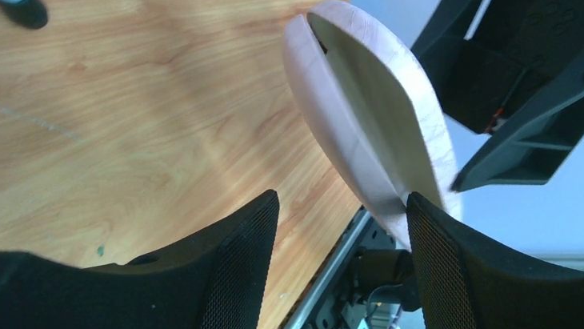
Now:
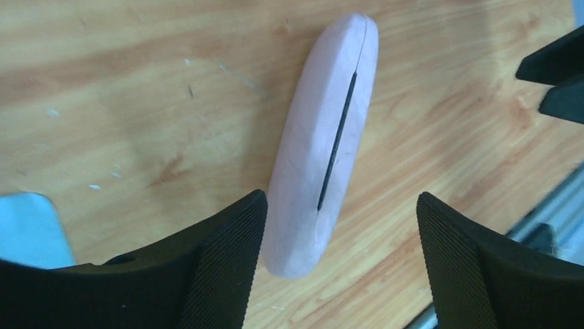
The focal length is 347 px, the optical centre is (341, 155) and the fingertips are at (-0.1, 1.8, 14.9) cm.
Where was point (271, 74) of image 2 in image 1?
[74, 112]
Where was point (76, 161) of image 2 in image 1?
out of view
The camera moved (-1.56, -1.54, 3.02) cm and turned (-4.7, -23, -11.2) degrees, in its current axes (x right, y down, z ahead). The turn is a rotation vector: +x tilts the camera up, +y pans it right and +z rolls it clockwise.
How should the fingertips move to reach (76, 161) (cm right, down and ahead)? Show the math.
Same point in image 1: out of view, so can't triangulate
Estimated depth ≈ 17.1 cm
Right of the camera ≈ -13.3 cm
Down from the camera ≈ 0.3 cm
From the fingertips = (right, down, depth) − fingertips = (-13.3, 0.3, 17.1) − (-0.1, 1.8, 14.9) = (-13.2, -1.5, 2.2) cm
Between the fingers? no
